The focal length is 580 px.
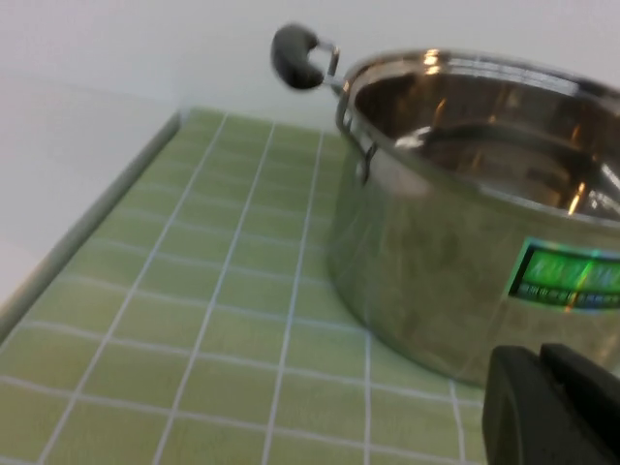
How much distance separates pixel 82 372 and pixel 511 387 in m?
0.264

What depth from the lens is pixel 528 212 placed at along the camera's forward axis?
0.851 ft

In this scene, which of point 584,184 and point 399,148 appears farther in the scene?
point 584,184

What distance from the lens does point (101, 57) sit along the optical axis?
1.900 feet

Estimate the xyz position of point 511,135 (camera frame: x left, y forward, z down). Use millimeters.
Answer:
(-156, 449, -80)

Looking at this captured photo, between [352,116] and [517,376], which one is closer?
[517,376]

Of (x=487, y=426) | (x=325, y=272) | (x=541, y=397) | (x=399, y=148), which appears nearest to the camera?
(x=541, y=397)

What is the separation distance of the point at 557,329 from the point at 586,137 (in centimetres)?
19.0

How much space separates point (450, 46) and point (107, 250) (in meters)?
0.352

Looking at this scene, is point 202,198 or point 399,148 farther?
point 202,198

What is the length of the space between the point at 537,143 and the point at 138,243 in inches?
11.91

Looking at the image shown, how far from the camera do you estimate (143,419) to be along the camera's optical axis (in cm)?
28.9

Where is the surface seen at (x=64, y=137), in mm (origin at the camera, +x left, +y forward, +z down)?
(208, 507, -89)

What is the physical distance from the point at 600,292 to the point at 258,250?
22.0 centimetres

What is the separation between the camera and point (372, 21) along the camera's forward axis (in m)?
0.531

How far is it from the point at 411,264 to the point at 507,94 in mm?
202

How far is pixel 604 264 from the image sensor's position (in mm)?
273

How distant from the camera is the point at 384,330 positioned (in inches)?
13.65

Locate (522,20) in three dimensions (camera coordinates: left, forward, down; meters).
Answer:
(-0.189, 0.515, -0.192)

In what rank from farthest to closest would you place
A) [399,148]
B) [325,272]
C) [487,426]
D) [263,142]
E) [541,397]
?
[263,142] > [325,272] > [399,148] > [487,426] > [541,397]

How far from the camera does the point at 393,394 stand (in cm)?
32.5

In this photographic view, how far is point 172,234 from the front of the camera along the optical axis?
1.364ft

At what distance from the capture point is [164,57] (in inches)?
22.54
